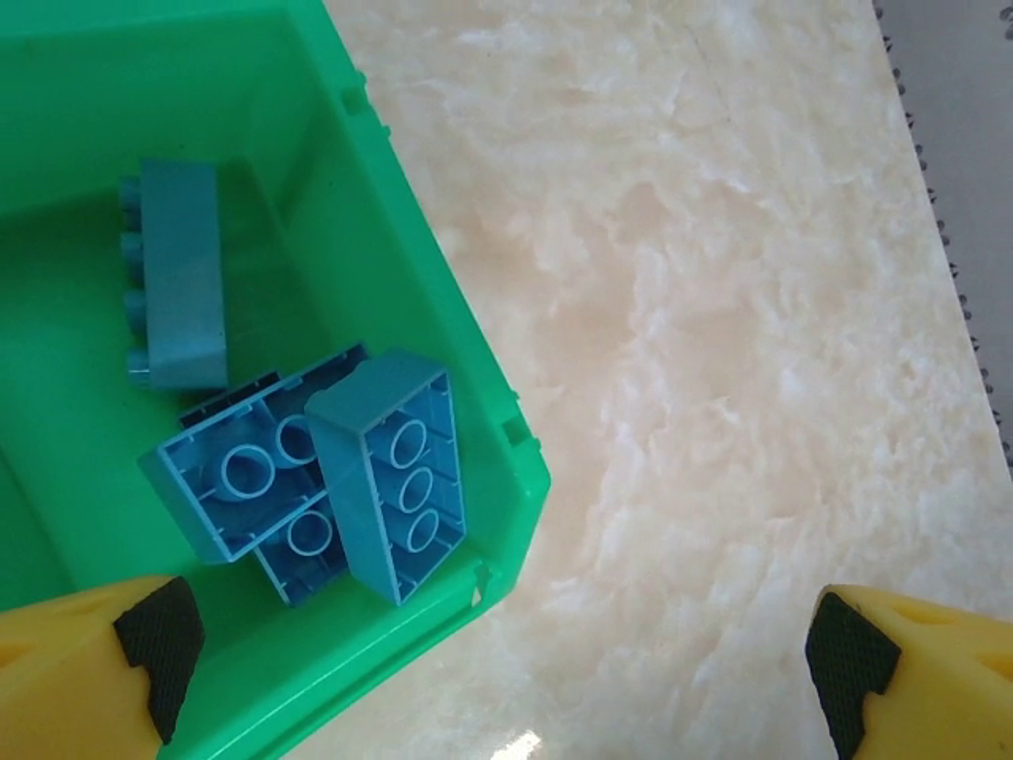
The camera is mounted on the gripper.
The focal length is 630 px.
Q1. with the blue block at 382,426 as reference, is the blue lego at 170,244 up or down in the image
A1. Up

Q2. The blue block at 382,426 is the goal: which vertical direction on screen gets the green bin at 247,86 there?
A2. Down

Q3. Suppose the fingers open to 50 millimeters. Is the blue block at 382,426 narrow enough to slip between them?
A3. Yes

Q4. When the blue block at 382,426 is moved to the blue lego at 170,244, does it go right or left in the photo?
A4. Left

